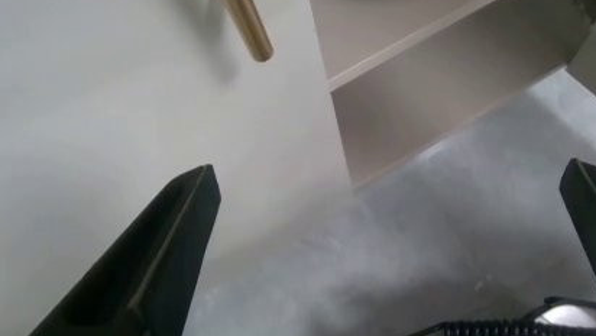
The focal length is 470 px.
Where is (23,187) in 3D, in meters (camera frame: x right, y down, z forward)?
(-0.150, 0.011, 0.280)

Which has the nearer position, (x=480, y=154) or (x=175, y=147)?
(x=175, y=147)

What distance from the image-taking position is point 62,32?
8.12 inches

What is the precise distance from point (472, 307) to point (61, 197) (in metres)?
0.595

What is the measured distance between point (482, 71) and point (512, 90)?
0.054m

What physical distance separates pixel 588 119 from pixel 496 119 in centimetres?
15.2

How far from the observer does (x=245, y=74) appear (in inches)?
11.57

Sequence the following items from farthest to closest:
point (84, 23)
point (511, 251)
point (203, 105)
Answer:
point (511, 251)
point (203, 105)
point (84, 23)

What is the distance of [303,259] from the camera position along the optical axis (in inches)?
29.27

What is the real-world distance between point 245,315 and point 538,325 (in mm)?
438

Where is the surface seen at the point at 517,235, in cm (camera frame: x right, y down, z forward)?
(34.8, 10.6, 71.2)

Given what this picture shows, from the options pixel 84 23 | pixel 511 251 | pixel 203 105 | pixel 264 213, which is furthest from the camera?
pixel 511 251

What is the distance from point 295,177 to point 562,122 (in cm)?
52.5

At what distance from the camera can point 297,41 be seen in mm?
292

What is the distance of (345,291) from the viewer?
724 millimetres

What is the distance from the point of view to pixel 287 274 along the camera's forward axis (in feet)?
2.428

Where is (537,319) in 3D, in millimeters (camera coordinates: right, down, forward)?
(245, 154, 450)

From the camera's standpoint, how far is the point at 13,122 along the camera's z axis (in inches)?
9.29

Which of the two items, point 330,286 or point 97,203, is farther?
point 330,286

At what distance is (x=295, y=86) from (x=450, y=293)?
0.504 metres

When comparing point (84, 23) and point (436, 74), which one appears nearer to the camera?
point (84, 23)

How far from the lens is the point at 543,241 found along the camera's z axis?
0.704 metres

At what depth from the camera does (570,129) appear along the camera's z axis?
2.444 feet
